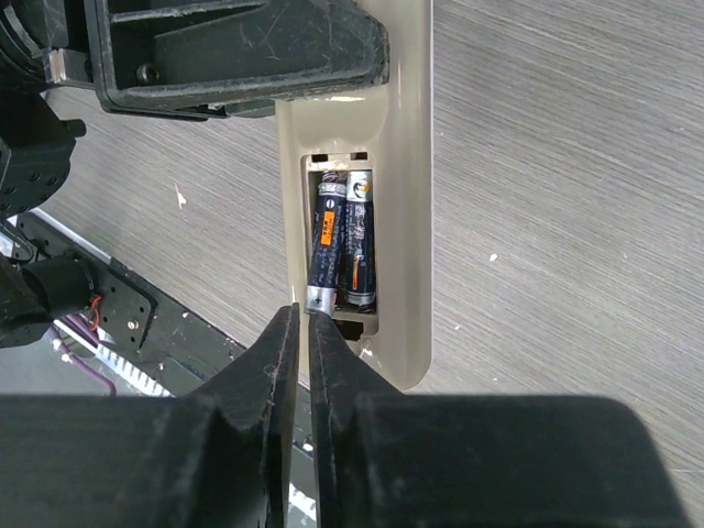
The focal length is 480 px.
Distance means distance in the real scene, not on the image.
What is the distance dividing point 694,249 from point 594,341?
85 mm

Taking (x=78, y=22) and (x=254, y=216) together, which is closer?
(x=78, y=22)

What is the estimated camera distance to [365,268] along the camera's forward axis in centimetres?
14.5

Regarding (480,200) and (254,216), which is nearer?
(480,200)

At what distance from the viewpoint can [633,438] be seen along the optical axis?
0.03 meters

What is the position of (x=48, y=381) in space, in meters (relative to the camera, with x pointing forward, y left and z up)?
(0.560, 0.379, -0.147)

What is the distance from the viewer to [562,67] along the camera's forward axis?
1.026 feet

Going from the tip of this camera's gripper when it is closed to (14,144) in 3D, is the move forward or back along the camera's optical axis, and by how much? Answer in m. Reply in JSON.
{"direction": "forward", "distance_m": 0.062}

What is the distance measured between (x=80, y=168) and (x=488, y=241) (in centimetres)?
40.0

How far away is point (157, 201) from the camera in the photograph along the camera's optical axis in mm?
442

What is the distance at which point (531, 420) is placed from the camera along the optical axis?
0.04 metres

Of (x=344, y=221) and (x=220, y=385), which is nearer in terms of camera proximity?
(x=220, y=385)

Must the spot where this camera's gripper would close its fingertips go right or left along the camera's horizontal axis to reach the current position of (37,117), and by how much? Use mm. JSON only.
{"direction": "left", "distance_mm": 141}

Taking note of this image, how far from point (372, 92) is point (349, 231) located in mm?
40

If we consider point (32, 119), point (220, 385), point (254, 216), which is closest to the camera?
point (220, 385)

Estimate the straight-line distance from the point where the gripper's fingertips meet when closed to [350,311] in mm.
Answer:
15

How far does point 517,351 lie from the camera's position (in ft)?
1.21

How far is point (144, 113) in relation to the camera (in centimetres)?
15.8

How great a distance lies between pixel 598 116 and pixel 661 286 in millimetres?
119

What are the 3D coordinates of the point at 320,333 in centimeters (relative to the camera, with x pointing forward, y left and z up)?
(11.8, 0.8, -1.7)

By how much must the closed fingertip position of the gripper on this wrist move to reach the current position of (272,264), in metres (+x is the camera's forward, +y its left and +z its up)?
(0.269, 0.055, 0.017)

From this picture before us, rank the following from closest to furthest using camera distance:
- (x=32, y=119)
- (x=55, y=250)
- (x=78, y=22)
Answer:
(x=78, y=22) < (x=32, y=119) < (x=55, y=250)

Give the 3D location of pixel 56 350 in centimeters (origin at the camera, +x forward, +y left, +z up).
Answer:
(54.3, 35.7, -10.4)

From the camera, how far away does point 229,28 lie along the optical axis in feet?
0.44

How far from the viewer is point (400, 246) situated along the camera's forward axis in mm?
141

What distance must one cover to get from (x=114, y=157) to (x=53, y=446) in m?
0.48

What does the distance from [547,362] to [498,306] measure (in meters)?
0.05
